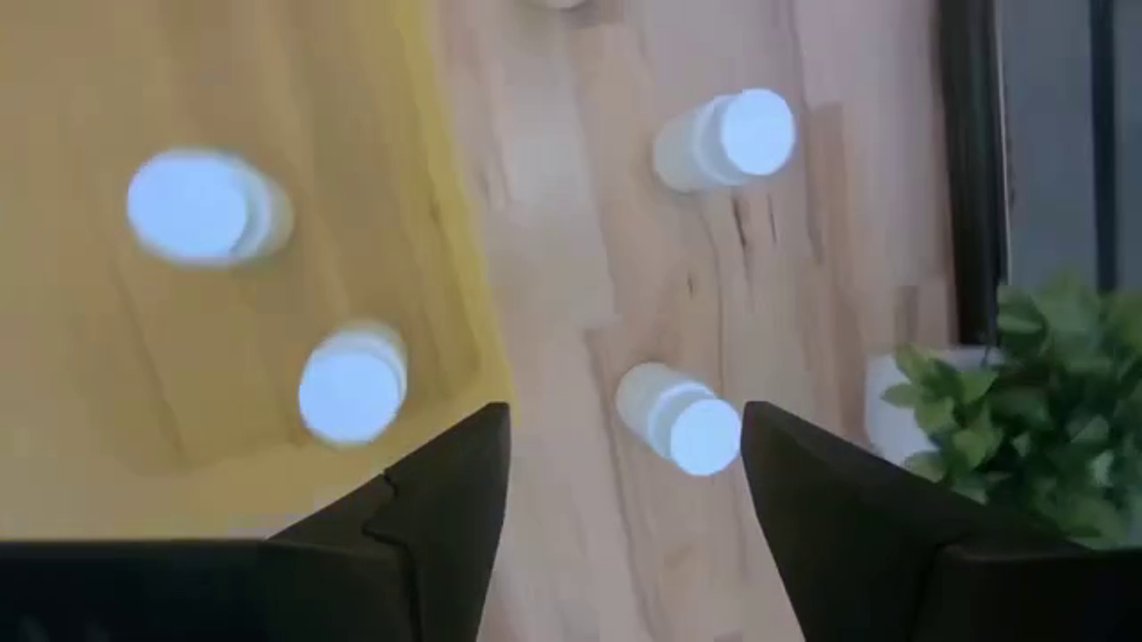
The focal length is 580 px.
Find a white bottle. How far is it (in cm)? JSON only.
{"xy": [687, 425], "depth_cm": 25.4}
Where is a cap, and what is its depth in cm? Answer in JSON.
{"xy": [759, 125], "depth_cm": 24.1}
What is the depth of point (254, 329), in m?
0.267
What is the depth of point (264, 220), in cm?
21.6
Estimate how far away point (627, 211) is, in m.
0.305
